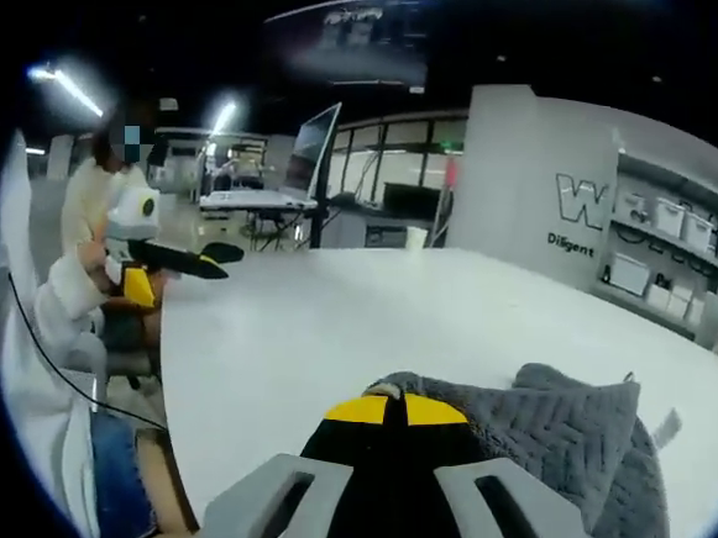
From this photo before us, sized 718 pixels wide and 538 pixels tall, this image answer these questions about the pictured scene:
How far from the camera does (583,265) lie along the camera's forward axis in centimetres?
181.1

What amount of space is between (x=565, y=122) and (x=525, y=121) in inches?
18.56

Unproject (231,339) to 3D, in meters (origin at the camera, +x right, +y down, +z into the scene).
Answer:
(-0.147, 0.080, 0.267)

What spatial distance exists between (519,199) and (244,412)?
2905 mm

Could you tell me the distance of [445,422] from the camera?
0.078 meters

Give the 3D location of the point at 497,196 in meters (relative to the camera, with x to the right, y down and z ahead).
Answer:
(1.497, -0.808, 2.502)

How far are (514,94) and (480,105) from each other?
0.481 m

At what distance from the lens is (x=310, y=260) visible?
0.619m

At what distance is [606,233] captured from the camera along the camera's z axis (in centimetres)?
160.3

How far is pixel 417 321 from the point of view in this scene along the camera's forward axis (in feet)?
1.262

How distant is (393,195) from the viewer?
12.298 ft

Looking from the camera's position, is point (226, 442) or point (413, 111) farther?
point (413, 111)

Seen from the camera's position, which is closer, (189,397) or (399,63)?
(189,397)

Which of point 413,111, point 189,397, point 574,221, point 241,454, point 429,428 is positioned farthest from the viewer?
point 413,111

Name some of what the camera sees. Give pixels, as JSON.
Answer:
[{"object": "grey towel", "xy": [559, 443]}]

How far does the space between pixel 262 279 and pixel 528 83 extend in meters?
3.325

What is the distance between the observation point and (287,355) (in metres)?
0.261

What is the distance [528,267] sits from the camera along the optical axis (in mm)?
2302
